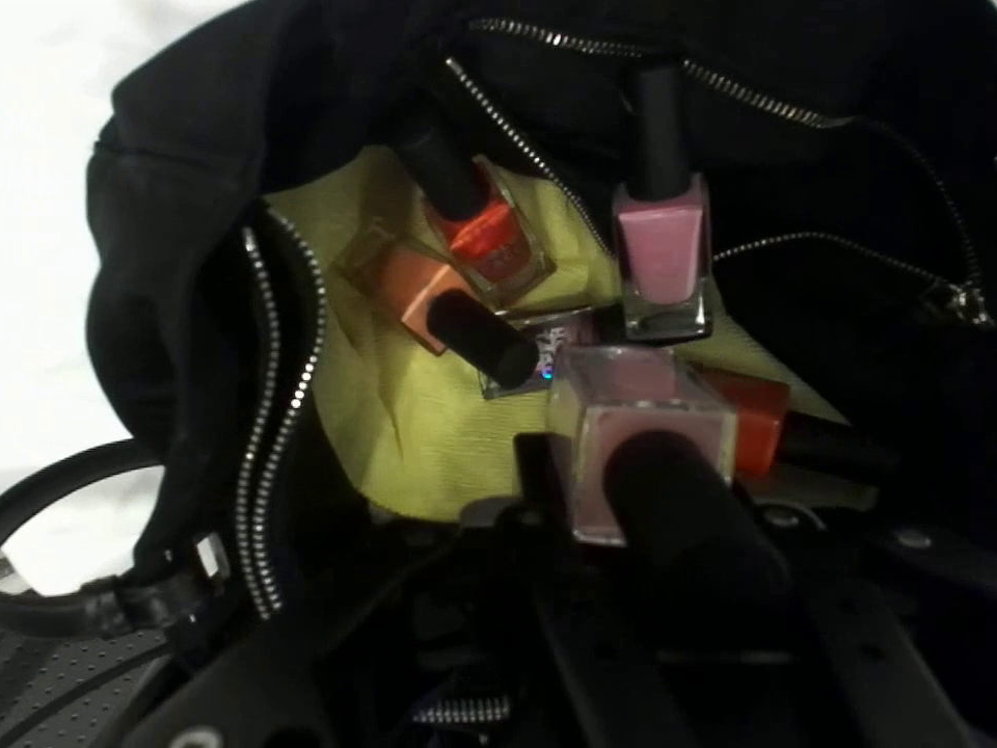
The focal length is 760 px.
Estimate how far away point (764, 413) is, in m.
0.246
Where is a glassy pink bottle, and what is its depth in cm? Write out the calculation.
Position in the image: (662, 201)
Edge pixels: (613, 204), (708, 200)
Size in pixels = √((708 - 613)² + (204 - 200)²) = 95 px
Physical size ≈ 2.6 cm
Depth = focal length × physical size / size in pixels = 760 × 2.6 / 95 = 20.8 cm
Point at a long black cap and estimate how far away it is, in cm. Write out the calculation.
Position in the image: (440, 164)
Edge pixels: (413, 178), (459, 146)
Size in pixels = √((459 - 413)² + (178 - 146)²) = 56 px
Physical size ≈ 1.6 cm
Depth = focal length × physical size / size in pixels = 760 × 1.6 / 56 = 21.7 cm
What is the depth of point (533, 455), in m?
0.154
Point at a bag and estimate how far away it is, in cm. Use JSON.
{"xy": [939, 304], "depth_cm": 23.8}
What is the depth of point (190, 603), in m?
0.195
